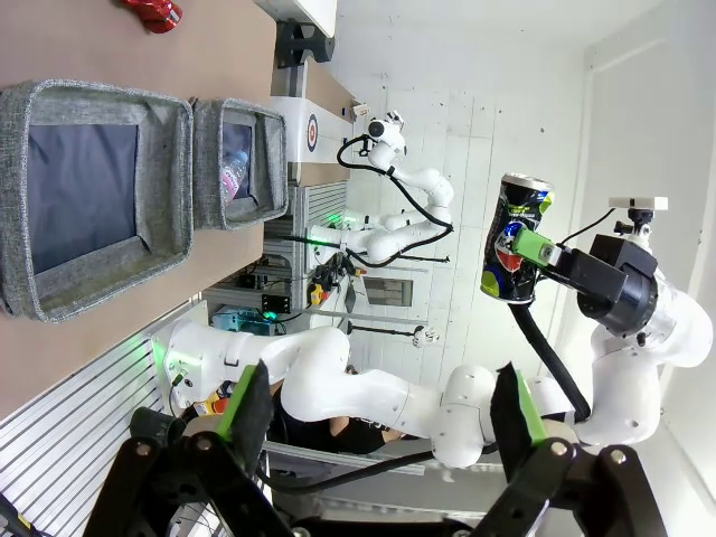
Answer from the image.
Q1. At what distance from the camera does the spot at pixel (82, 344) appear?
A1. 16.4 inches

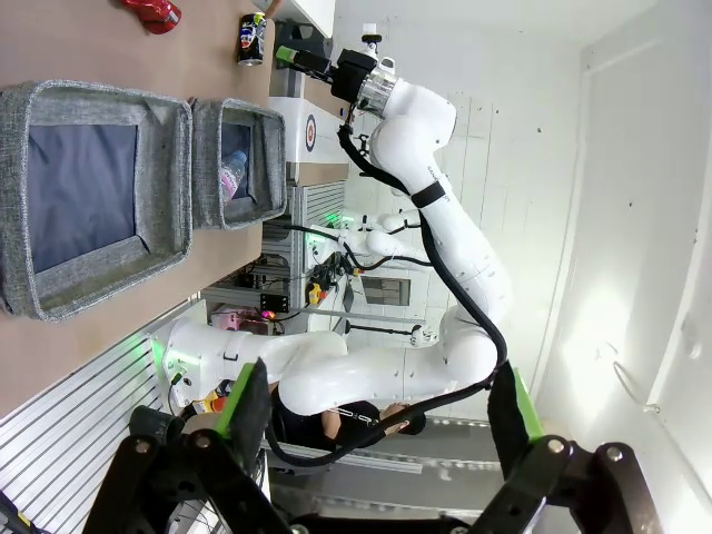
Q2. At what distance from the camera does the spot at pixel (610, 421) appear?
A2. 82.8 inches

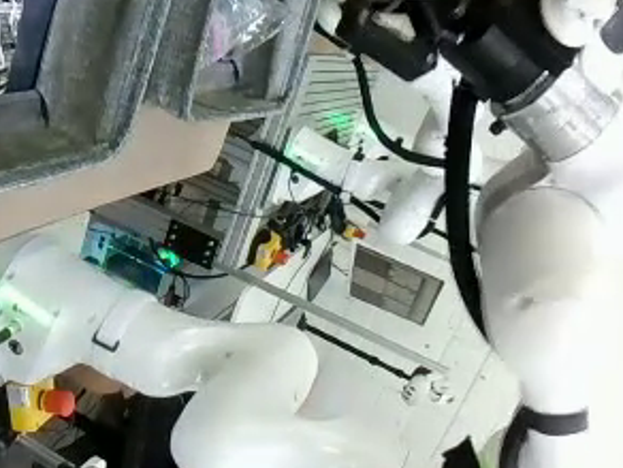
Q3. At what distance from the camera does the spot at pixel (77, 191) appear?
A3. 28.3 inches

